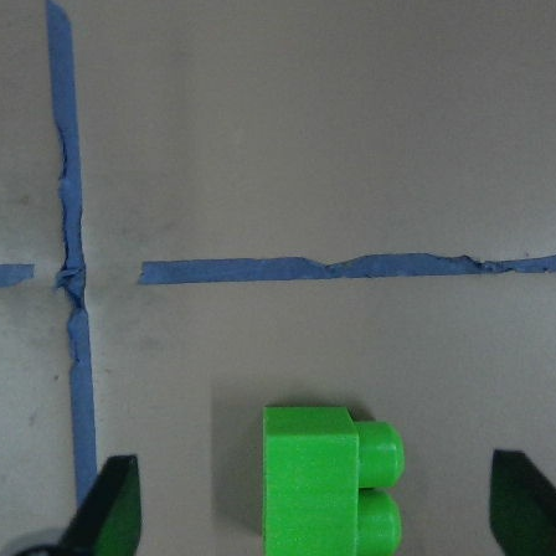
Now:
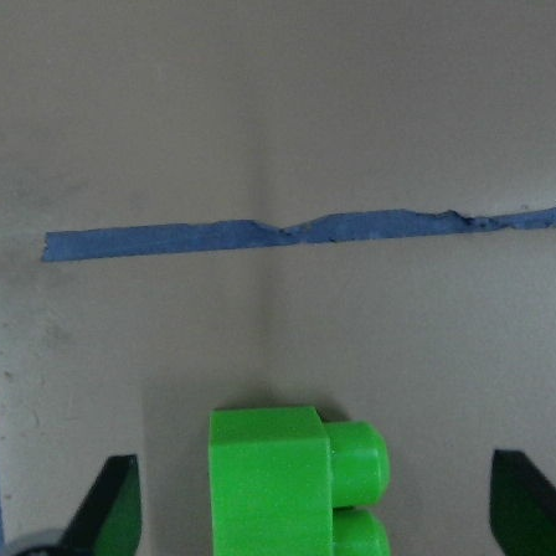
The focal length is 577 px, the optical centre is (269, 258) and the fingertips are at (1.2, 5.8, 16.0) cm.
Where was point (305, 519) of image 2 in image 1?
[337, 496]
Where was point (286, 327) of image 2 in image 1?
[327, 343]
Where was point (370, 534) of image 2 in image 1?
[386, 510]
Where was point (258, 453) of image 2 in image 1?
[300, 443]
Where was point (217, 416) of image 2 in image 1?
[269, 411]
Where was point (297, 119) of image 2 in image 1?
[343, 179]
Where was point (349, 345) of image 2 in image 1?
[377, 360]
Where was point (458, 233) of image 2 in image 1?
[470, 274]
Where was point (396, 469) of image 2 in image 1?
[409, 460]
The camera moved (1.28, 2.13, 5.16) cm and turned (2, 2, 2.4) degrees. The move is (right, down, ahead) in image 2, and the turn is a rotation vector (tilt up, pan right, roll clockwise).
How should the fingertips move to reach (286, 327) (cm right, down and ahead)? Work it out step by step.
Same point in image 1: (327, 343)
Lens distortion: small
Without the rotation = (327, 343) rotated by (-2, -2, -2.4) degrees = (311, 361)
Disparity in y = 361 - 327 = 34 px
Pixels from centre = 361 - 258 = 103 px
Depth = (focal length * move down - pixels from centre * move ahead) / disparity = (577 * 2.13 - 103 * 5.16) / 34 = (1229.01 - 531.48) / 34 = 697.53 / 34 = 20.5 cm
Right of the camera = (x - centre x) * depth / focal length = (286 - 269) * 20.5 / 577 = 0.6 cm
Down from the camera = (y - centre y) * depth / focal length = (327 - 258) * 20.5 / 577 = 2.5 cm
Offset = (right, down, depth) - fingertips = (0.6, 2.5, 20.5) - (1.2, 5.8, 16.0) = (-0.6, -3.3, 4.5) cm
Is that point where the fingertips would close? no
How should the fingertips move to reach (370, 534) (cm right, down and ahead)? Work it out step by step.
Same point in image 1: (386, 510)
Lens distortion: small
Without the rotation = (386, 510) rotated by (-2, -2, -2.4) degrees = (378, 528)
Disparity in x = 378 - 370 = 8 px, too small to triangulate
Estimated depth ~ 19.0 cm
Right of the camera = (x - centre x) * depth / focal length = (370 - 269) * 19.0 / 577 = 3.3 cm
Down from the camera = (y - centre y) * depth / focal length = (534 - 258) * 19.0 / 577 = 9.1 cm
Offset = (right, down, depth) - fingertips = (3.3, 9.1, 19.0) - (1.2, 5.8, 16.0) = (2.1, 3.3, 3.0) cm
Is that point where the fingertips would close? no
